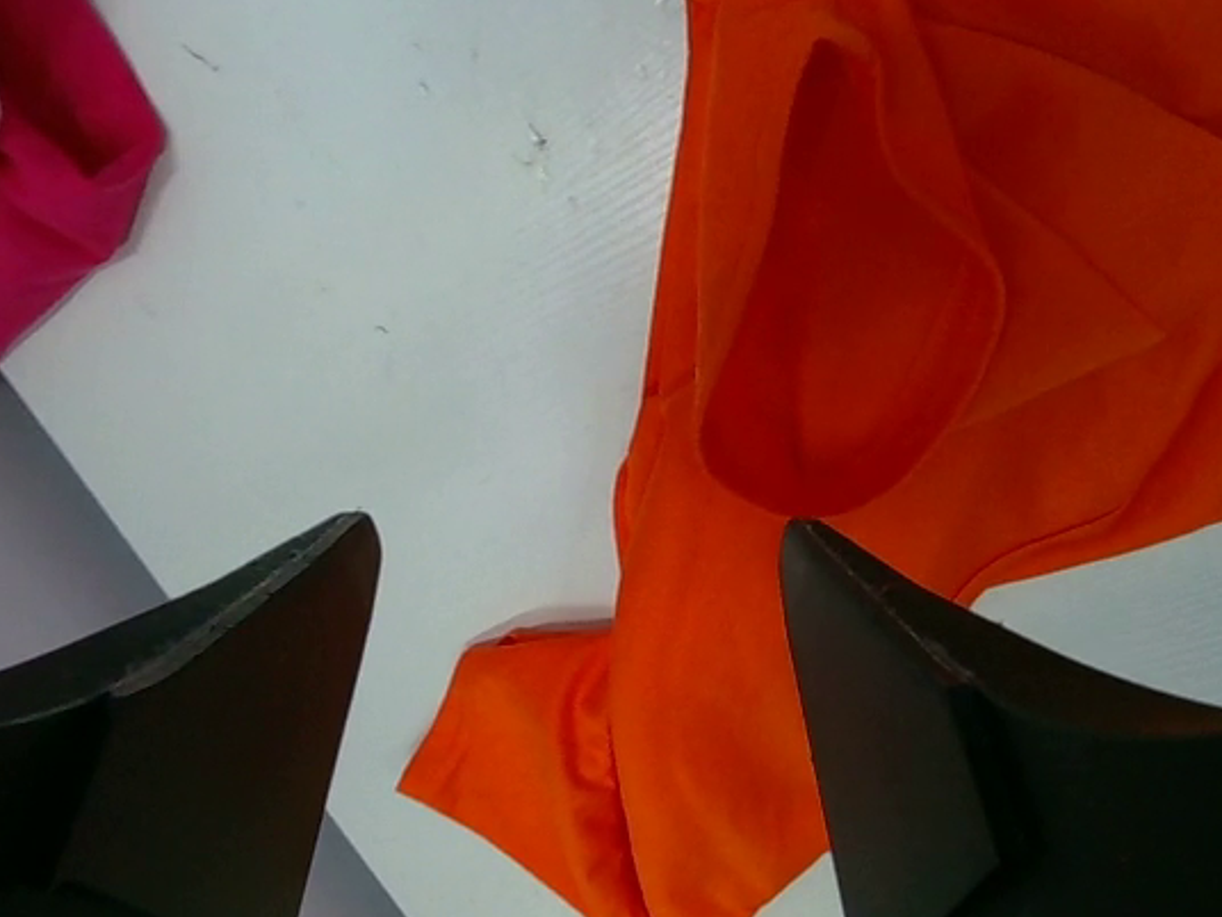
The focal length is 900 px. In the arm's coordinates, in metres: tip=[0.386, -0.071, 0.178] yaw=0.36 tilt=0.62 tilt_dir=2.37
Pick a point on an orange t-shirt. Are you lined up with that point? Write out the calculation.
Orange t-shirt: pixel (1001, 299)
Spot straight below the gripper: (684, 399)
Error right in the image ~ 0.073 m
Error up in the image ~ 0.024 m
Image right, in the arm's axes = (cos(yaw), sin(yaw)) = (cos(0.36), sin(0.36)) = (0.936, 0.352)
Image up, in the arm's axes = (-sin(yaw), cos(yaw)) = (-0.352, 0.936)
Move = error right * image right + error up * image up = 0.073 * (0.936, 0.352) + 0.024 * (-0.352, 0.936) = (0.060, 0.048) m
Goal = tip + move = (0.386, -0.071) + (0.060, 0.048) = (0.446, -0.023) m
Distance to move = sqrt(0.060**2 + 0.048**2) = 0.077 m
Lined up (within 0.02 m)? 0.077 >= 0.02, so no
